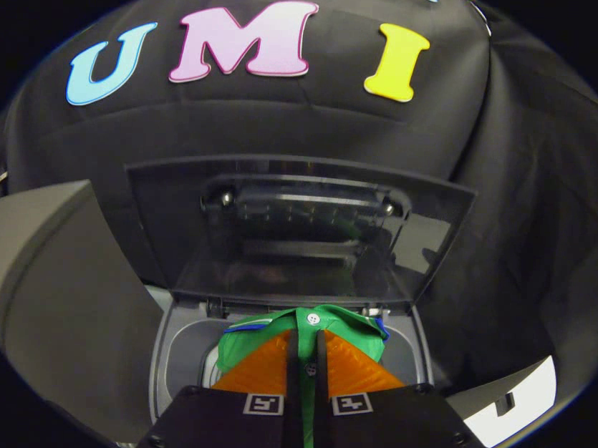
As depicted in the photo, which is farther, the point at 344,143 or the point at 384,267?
the point at 344,143

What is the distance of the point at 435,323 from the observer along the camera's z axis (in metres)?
0.770

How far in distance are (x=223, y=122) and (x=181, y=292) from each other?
19.11 inches

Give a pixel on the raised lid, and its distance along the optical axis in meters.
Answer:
(304,223), 0.238 meters

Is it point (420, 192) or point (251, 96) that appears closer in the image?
point (420, 192)

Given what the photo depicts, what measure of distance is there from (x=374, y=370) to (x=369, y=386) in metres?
0.015

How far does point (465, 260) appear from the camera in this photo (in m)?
0.667

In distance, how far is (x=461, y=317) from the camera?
0.654 metres

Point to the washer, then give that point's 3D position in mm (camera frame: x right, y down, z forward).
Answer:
(176,352), at (-167, 191, 235)

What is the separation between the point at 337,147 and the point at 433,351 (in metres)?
1.006

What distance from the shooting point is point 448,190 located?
21.2 centimetres

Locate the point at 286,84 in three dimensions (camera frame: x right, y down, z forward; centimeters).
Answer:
(-3.6, -40.5, 49.3)

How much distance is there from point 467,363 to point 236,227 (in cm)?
99.2

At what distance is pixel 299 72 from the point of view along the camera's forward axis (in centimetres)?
47.3

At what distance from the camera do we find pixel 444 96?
0.510 metres

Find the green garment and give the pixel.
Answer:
(307, 321)

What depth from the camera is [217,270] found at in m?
0.268

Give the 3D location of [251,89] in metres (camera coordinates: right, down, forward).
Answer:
(-0.123, -0.392, 0.490)

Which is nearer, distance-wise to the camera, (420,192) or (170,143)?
(420,192)

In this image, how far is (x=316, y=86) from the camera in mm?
502
